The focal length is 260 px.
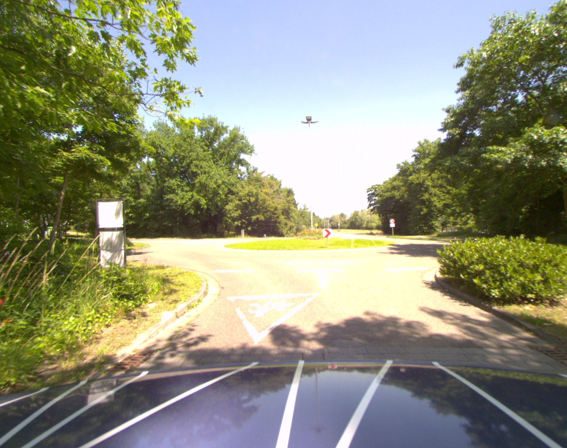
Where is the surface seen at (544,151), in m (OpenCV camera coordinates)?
(9.54, -2.63, 8.92)

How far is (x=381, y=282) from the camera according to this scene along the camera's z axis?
7.13m

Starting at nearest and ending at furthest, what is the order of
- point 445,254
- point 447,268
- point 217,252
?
point 447,268 → point 445,254 → point 217,252

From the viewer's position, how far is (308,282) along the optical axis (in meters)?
7.46

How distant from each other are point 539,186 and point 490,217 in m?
17.0

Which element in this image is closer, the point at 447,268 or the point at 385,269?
the point at 447,268

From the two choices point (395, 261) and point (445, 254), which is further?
point (395, 261)

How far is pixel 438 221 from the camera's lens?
3458 cm

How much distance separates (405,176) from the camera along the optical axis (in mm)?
39099

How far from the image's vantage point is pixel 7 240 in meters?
6.13

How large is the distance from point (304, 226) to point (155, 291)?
38385mm

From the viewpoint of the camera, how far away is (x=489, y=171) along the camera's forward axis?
9.97 m

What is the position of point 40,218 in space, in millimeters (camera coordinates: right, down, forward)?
(-19452, -404, 22439)

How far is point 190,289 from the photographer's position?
6798mm

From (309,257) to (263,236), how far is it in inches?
1031

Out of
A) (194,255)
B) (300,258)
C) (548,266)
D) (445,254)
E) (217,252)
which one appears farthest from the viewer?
(217,252)

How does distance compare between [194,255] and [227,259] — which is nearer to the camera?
[227,259]

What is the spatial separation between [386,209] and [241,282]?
155ft

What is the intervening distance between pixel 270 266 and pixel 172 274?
3.48 meters

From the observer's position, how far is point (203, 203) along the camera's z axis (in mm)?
35189

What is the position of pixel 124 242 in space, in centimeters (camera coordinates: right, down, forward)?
(-578, 68, 994)

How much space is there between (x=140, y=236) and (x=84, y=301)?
4206 cm

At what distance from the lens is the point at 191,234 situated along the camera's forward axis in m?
40.7
